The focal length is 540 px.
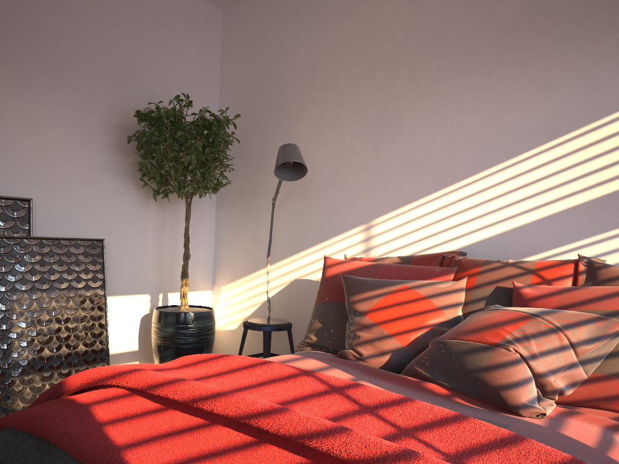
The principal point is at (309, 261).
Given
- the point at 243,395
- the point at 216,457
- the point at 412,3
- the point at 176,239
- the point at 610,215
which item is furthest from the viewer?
the point at 176,239

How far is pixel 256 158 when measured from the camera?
411 cm

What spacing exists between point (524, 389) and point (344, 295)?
1162mm

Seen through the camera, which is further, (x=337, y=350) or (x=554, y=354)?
(x=337, y=350)

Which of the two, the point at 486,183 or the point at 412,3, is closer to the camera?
the point at 486,183

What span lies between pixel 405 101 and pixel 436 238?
0.87 meters

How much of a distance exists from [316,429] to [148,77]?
340 centimetres

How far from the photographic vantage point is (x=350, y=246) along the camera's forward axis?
11.6 feet

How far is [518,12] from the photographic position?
2.84 m

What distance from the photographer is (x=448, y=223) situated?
3.10 meters

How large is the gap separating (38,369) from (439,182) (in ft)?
8.48

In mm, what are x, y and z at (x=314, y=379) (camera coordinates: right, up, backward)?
(14, -358, -1620)

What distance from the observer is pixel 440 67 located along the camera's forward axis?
3128 mm

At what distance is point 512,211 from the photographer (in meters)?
2.87

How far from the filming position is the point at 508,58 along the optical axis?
113 inches

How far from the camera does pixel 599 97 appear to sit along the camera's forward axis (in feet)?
8.53

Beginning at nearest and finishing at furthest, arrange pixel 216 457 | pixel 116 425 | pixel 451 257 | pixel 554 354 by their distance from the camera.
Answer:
1. pixel 216 457
2. pixel 116 425
3. pixel 554 354
4. pixel 451 257

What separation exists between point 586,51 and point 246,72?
2.45 metres

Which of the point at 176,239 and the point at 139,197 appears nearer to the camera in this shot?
the point at 139,197

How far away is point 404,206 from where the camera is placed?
328 cm

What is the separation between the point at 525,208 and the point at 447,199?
1.47 ft

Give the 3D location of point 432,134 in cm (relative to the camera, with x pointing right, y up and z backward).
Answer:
(73, 75, -316)

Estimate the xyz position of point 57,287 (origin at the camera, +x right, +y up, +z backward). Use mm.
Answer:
(-1524, -157, -3240)
